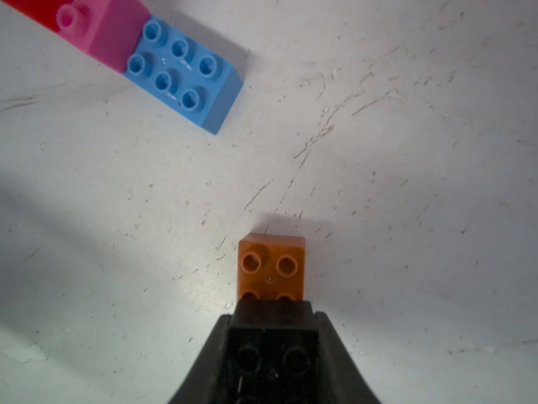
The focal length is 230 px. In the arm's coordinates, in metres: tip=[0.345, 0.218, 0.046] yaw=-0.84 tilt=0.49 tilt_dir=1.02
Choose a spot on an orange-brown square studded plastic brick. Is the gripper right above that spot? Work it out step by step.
Orange-brown square studded plastic brick: at (271, 256)
Where the gripper would land: (272, 326)
Offset right in the picture: about -0.002 m
Offset up in the picture: about 0.026 m
Picture right, in the arm's axes = (cos(yaw), sin(yaw)) = (cos(-0.84), sin(-0.84)) = (0.667, -0.745)
Picture up, in the arm's axes = (-sin(yaw), cos(yaw)) = (0.745, 0.667)
Move = offset right * picture right + offset up * picture up = -0.002 * (0.667, -0.745) + 0.026 * (0.745, 0.667) = (0.018, 0.019) m
Goal = tip + move = (0.345, 0.218) + (0.018, 0.019) = (0.363, 0.237) m
Length of the move = sqrt(0.018^2 + 0.019^2) = 0.026 m
Lined up (within 0.02 m)? 0.026 >= 0.02, so no
